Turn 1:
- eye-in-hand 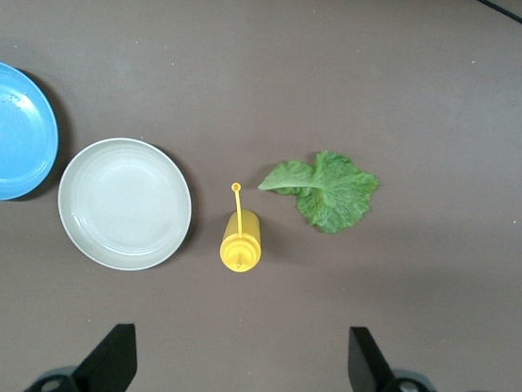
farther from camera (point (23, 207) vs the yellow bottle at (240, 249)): Point (23, 207)
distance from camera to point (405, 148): 0.54m
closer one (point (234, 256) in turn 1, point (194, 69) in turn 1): Point (234, 256) in turn 1
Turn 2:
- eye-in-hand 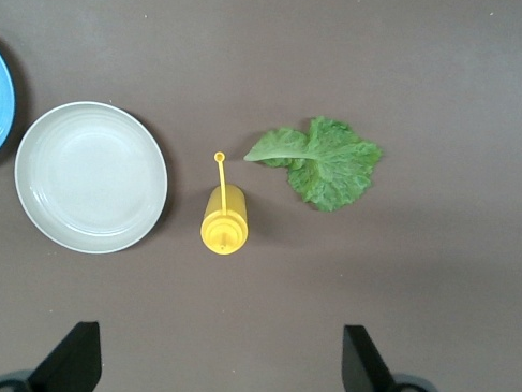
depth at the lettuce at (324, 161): 0.53m
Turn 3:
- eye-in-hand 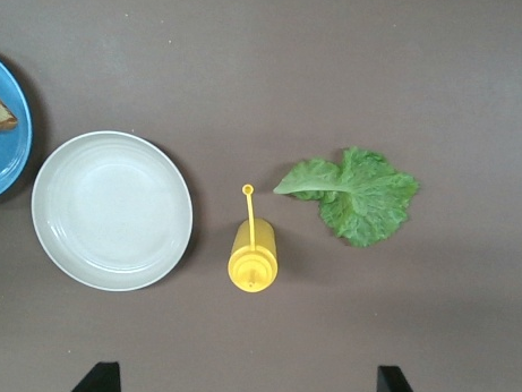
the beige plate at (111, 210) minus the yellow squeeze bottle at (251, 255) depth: 0.15m
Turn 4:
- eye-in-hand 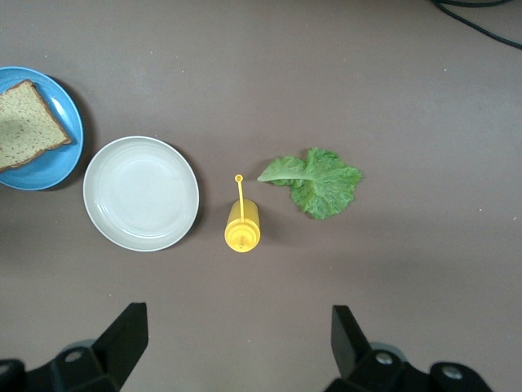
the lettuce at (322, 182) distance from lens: 0.53m
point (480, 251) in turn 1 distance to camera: 0.56m
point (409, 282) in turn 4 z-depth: 0.58m
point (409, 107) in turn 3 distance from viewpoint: 0.53m
